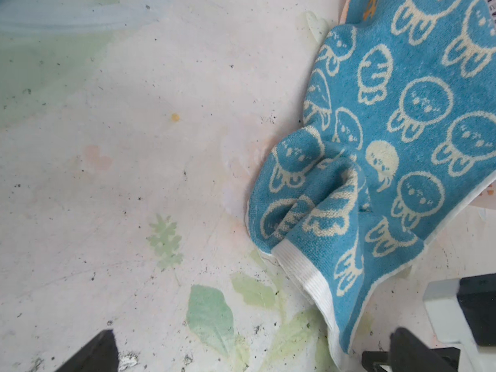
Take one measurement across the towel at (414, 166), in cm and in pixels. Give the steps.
Real span ≈ 19.9 cm
Endpoints: (303, 114), (475, 196)
Span in pixels = √((475 - 303)² + (196 - 114)²) = 191 px
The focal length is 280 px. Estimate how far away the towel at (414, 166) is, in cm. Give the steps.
Distance = focal length · real span / span in pixels = 280 · 19.9 / 191 = 29.2 cm
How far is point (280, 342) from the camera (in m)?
0.23
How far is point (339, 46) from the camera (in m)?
0.30
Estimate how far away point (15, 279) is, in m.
0.15
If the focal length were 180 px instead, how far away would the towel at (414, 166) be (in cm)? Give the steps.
Distance = focal length · real span / span in pixels = 180 · 19.9 / 191 = 18.8 cm
